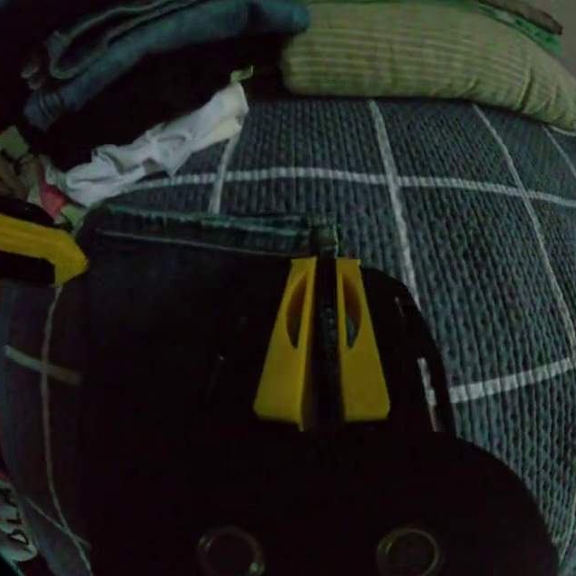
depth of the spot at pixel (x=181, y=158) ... 25.2 centimeters
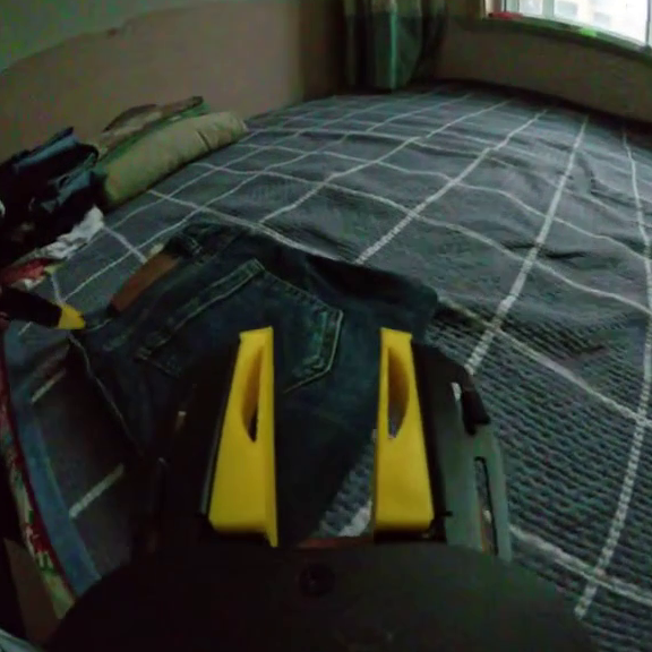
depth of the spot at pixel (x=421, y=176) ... 75.8 centimeters
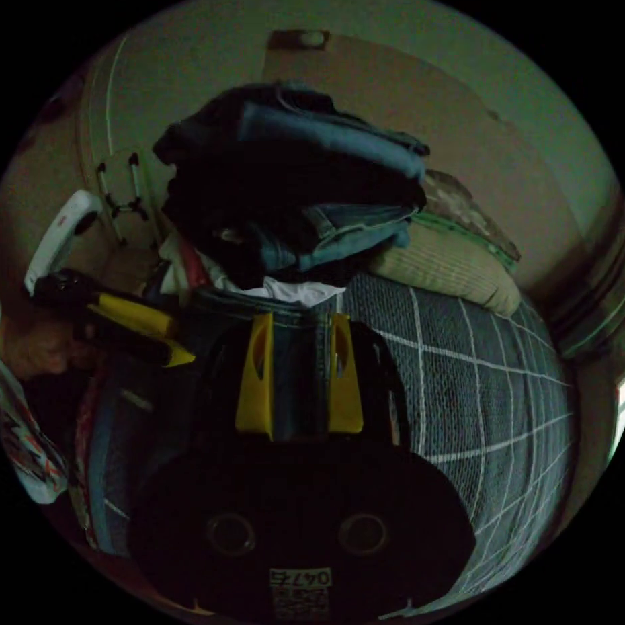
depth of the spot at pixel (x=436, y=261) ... 35.0 centimeters
